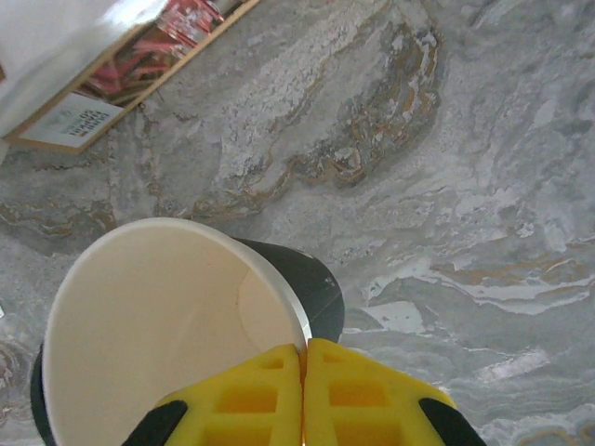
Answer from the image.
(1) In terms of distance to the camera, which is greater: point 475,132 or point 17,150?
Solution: Point 17,150
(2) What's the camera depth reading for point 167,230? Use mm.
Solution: Roughly 104 mm
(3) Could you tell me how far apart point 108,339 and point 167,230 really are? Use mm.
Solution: Roughly 52 mm
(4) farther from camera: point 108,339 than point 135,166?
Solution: No
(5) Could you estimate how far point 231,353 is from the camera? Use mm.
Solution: Roughly 157 mm
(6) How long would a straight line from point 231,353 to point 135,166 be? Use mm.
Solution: Roughly 172 mm
